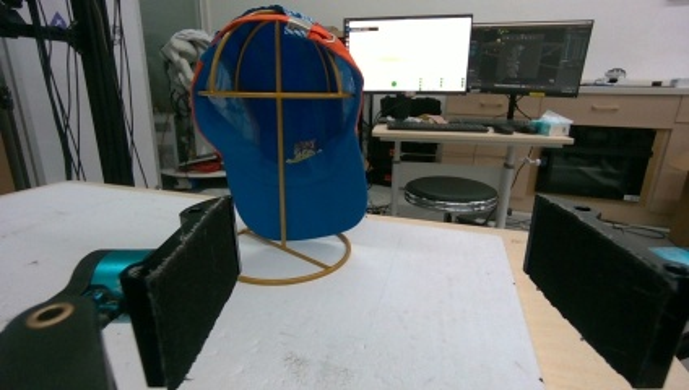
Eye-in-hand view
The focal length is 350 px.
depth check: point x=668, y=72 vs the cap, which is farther point x=668, y=72
